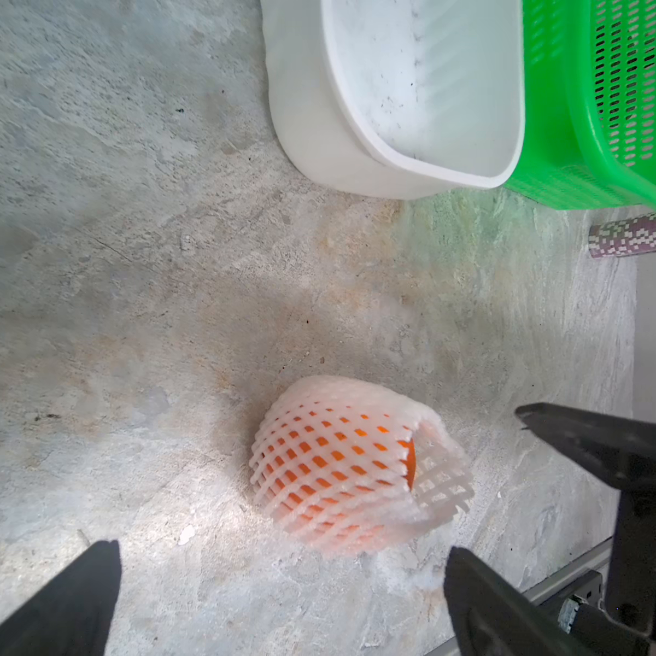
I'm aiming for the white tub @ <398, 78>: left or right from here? right
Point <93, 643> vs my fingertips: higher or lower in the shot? lower
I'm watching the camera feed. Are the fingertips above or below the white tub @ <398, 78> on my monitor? below
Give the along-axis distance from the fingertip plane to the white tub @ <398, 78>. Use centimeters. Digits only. 24.2
